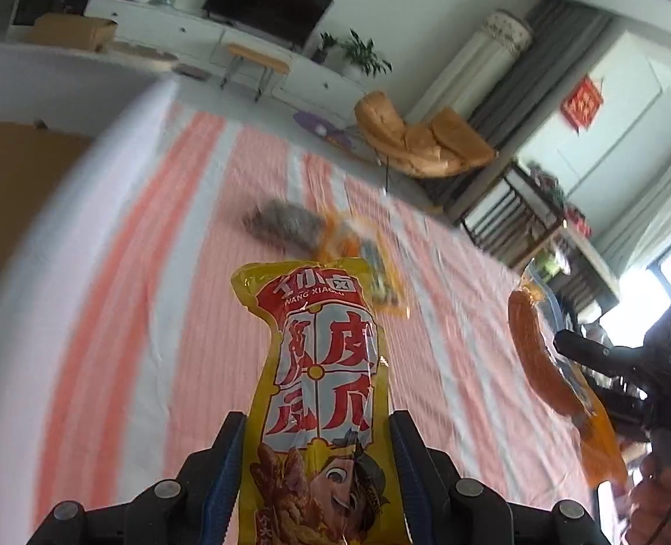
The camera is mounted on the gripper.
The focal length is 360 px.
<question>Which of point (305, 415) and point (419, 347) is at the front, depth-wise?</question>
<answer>point (305, 415)</answer>
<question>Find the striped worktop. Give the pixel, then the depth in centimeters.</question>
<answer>(208, 302), 26.8 centimetres</answer>
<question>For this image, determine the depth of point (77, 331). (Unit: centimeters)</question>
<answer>18.9 centimetres</answer>
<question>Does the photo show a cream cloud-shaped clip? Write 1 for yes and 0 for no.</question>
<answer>0</answer>
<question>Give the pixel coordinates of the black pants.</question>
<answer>no black pants in view</answer>
